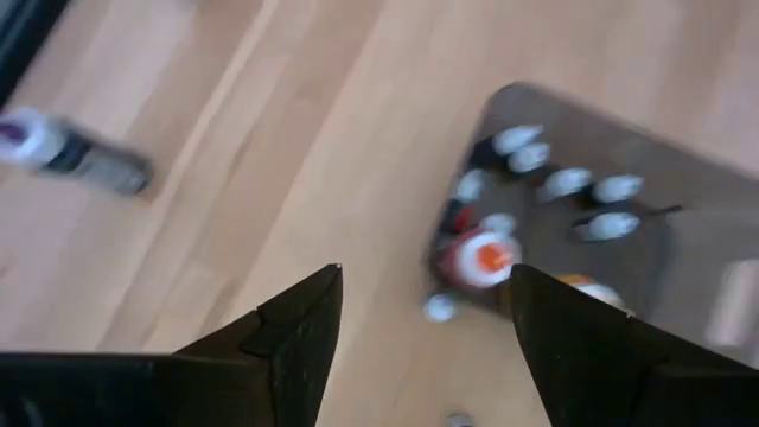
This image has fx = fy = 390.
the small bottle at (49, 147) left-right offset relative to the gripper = left: 8 inches
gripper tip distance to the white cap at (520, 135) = 8 inches
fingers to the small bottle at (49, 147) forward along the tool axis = 5 inches
